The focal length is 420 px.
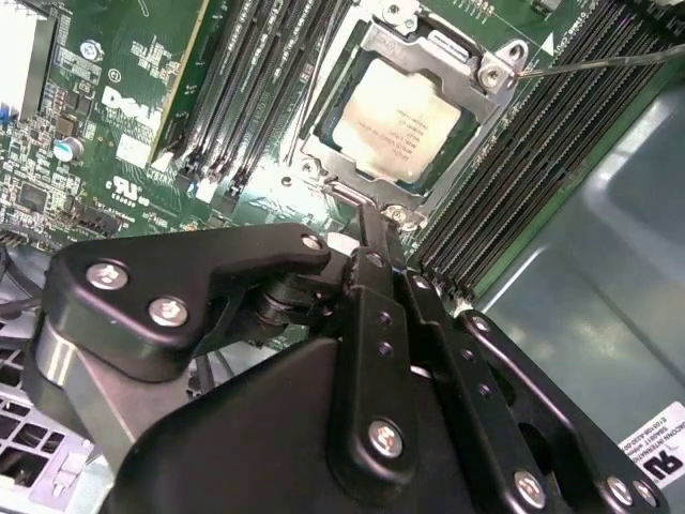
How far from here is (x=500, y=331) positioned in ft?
0.400

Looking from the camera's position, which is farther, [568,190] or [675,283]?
[568,190]

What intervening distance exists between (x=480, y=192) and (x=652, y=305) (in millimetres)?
83

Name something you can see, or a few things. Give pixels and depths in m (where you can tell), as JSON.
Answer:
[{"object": "thin wire lever", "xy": [600, 62]}, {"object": "cpu", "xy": [394, 117], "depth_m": 0.175}]

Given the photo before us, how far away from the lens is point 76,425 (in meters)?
0.076

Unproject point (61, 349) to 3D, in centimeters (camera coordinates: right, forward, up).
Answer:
(-4.5, 6.8, -1.5)

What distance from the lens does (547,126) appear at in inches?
7.22

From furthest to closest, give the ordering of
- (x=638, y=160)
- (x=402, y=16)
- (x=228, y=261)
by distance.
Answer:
(x=638, y=160) → (x=402, y=16) → (x=228, y=261)

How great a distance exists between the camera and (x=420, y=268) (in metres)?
0.215

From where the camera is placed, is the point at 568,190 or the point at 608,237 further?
the point at 568,190

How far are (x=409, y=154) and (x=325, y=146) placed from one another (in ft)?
0.119

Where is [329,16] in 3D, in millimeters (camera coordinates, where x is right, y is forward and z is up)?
(-5, 163, 92)

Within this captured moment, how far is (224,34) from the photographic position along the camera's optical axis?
0.541 ft

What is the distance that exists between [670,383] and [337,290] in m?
0.106

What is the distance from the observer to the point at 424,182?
0.631 ft

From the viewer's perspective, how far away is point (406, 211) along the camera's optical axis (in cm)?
19.9

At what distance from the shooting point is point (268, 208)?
20.4 centimetres

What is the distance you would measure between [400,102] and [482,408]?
0.428ft
